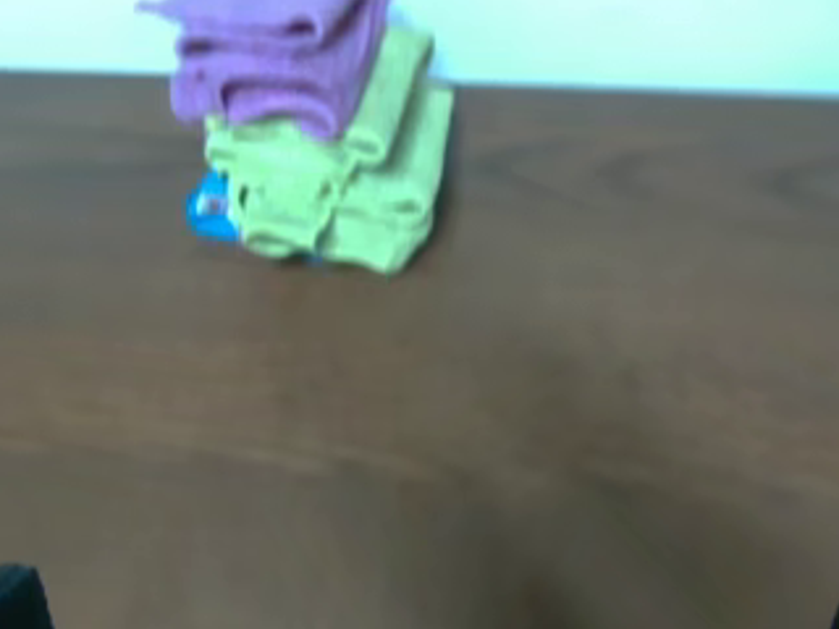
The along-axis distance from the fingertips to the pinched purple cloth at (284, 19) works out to 41.7 cm.
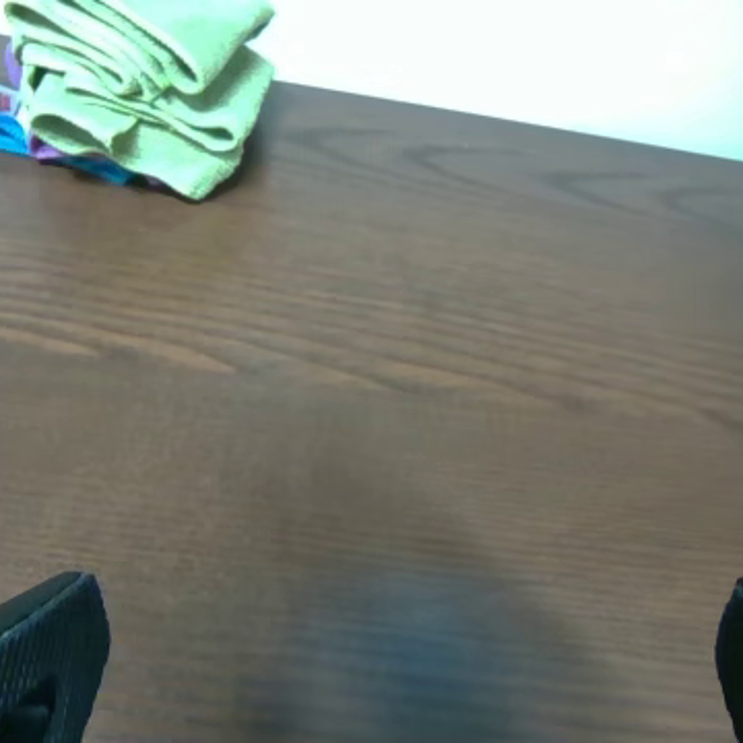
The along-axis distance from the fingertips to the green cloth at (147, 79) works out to 32.5 cm.
